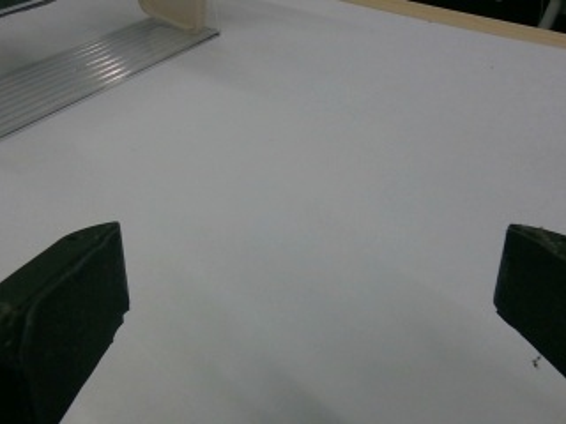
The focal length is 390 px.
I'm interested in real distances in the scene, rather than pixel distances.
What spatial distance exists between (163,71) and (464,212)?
0.849 ft

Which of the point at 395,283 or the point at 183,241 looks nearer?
the point at 395,283

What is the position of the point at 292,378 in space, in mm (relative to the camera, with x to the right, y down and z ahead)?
(4, 64, 148)

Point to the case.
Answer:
(174, 15)

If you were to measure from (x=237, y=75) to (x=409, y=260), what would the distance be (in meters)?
0.21

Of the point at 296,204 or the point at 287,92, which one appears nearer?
the point at 296,204

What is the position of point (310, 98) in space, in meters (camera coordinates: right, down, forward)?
(0.020, -0.085, 0.285)

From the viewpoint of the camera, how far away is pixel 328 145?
0.24 metres

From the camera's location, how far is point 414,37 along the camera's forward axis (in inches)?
13.66

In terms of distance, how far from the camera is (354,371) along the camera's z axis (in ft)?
0.49

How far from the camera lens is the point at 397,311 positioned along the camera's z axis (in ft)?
0.54

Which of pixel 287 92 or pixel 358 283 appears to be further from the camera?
pixel 287 92

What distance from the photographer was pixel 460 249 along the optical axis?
0.610 feet

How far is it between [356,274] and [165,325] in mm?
88

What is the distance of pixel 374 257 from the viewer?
185 mm

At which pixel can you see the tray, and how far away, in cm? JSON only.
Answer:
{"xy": [50, 83], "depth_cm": 31.2}

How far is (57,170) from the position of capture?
0.24m

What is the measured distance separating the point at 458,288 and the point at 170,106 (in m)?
0.23

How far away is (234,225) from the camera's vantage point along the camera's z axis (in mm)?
202
